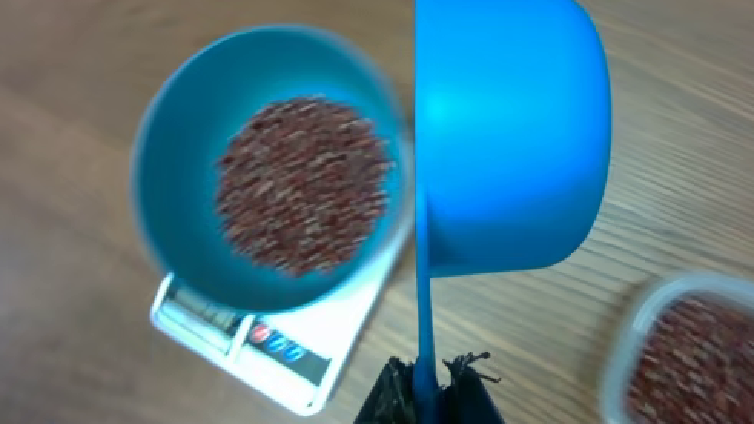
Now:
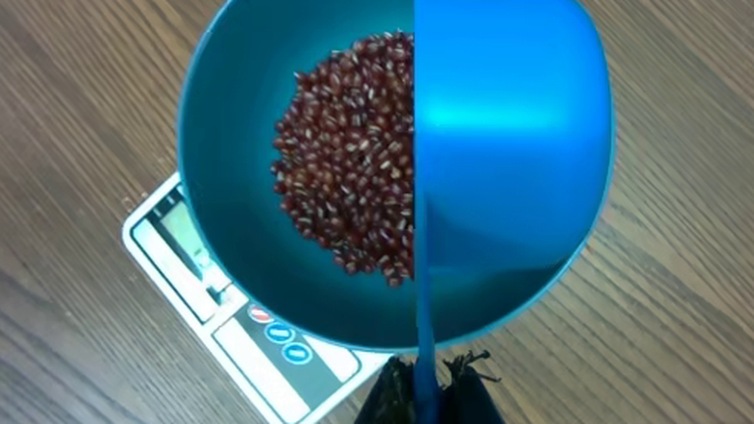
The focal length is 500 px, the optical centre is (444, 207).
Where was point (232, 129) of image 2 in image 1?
[182, 211]
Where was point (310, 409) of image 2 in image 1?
[317, 386]
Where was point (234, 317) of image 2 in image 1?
[244, 343]
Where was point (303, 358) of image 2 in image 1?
[298, 354]
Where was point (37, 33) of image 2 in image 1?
[58, 207]
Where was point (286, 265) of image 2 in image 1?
[247, 284]
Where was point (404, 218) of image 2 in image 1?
[316, 223]
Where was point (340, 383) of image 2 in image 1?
[328, 359]
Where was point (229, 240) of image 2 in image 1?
[197, 278]
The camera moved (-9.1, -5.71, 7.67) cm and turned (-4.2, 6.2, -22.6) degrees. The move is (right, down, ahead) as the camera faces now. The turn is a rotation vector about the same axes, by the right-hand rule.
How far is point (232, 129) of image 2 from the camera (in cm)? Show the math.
In image 1: (182, 211)
Lens distortion: small
Corrected for the turn = (182, 211) rotated by (4.2, -6.2, 22.6) degrees = (135, 54)
Disparity in x = 135 − 232 = -97 px
Pixels from centre = 135 − 444 = -309 px
Depth = (focal length × move right − pixels from centre × move ahead) / disparity = (500 × (-9.1) − (-309) × 7.67) / (-97) = (-4550 − (-2370.03)) / (-97) = -2179.97 / (-97) = 22.5 cm
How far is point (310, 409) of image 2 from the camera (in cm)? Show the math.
In image 1: (317, 386)
Lens distortion: small
Corrected for the turn = (317, 386) rotated by (4.2, -6.2, 22.6) degrees = (208, 279)
Disparity in y = 279 − 409 = -130 px
Pixels from centre = 279 − 207 = 72 px
Depth = (focal length × move down − pixels from centre × move ahead) / disparity = (500 × (-5.71) − 72 × 7.67) / (-130) = (-2855 − 552.24) / (-130) = -3407.24 / (-130) = 26.2 cm
